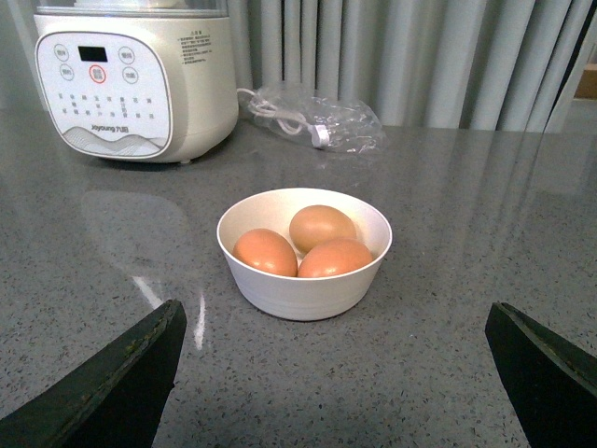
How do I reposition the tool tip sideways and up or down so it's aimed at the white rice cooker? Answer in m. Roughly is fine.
left 0.18 metres, up 0.02 metres
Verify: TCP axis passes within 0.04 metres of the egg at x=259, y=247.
no
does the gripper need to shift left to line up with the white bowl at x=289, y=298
yes
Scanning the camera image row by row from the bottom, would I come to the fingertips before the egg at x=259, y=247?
yes
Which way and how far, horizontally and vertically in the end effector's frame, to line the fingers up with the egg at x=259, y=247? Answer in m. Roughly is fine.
left 0.03 metres, down 0.06 metres
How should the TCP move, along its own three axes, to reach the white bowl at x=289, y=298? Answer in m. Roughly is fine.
left 0.01 metres, down 0.07 metres, forward 0.09 metres
